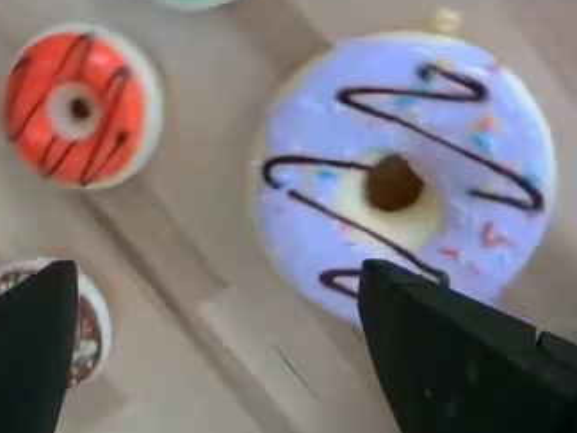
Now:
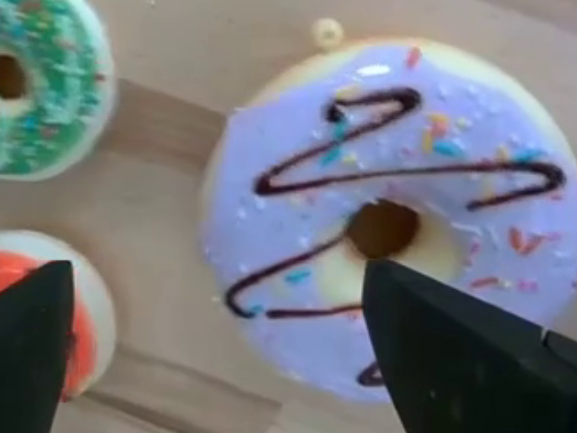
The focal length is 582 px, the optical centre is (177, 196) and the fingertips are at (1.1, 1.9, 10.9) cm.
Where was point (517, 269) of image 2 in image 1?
[474, 254]
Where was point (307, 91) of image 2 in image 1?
[415, 48]
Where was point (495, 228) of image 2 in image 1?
[478, 217]
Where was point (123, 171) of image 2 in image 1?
[226, 41]
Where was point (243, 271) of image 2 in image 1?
[293, 150]
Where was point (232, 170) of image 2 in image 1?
[329, 73]
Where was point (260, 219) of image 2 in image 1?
[328, 118]
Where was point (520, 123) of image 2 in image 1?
[538, 154]
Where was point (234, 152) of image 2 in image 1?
[338, 61]
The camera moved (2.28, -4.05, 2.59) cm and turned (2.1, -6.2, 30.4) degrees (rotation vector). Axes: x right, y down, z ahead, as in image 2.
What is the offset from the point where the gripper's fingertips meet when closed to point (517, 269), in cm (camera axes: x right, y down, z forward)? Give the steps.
Match in image 1: (474, 254)
Lens distortion: small
Without the rotation = (474, 254) rotated by (-2.1, 6.2, -30.4) degrees = (549, 93)
Shift in y = 93 - 269 = -176 px
Pixels from centre = 93 - 196 = -103 px
Depth = (focal length * move down - pixels from centre * move ahead) / shift = (582 * (-4.05) - (-103) * 2.59) / (-176) = (-2357.1 - (-266.77)) / (-176) = -2090.33 / (-176) = 11.9 cm
Right of the camera = (x - centre x) * depth / focal length = (517 - 177) * 11.9 / 582 = 7.0 cm
Down from the camera = (y - centre y) * depth / focal length = (269 - 196) * 11.9 / 582 = 1.5 cm
Offset = (right, down, depth) - fingertips = (7.0, 1.5, 11.9) - (1.1, 1.9, 10.9) = (5.9, -0.4, 1.0) cm
If I closed now, would that point be between the fingertips? no
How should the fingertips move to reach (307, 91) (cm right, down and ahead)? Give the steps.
Match in image 1: (415, 48)
Lens distortion: small
Without the rotation = (415, 48) rotated by (-2.1, 6.2, -30.4) degrees = (378, -55)
Shift in y = -55 - 91 = -146 px
Pixels from centre = -55 - 196 = -251 px
Depth = (focal length * move down - pixels from centre * move ahead) / shift = (582 * (-4.05) - (-251) * 2.59) / (-146) = (-2357.1 - (-650.09)) / (-146) = -1707.01 / (-146) = 11.7 cm
Right of the camera = (x - centre x) * depth / focal length = (307 - 177) * 11.7 / 582 = 2.6 cm
Down from the camera = (y - centre y) * depth / focal length = (91 - 196) * 11.7 / 582 = -2.1 cm
Offset = (right, down, depth) - fingertips = (2.6, -2.1, 11.7) - (1.1, 1.9, 10.9) = (1.5, -4.0, 0.8) cm
If I closed now, would that point be between the fingertips? no
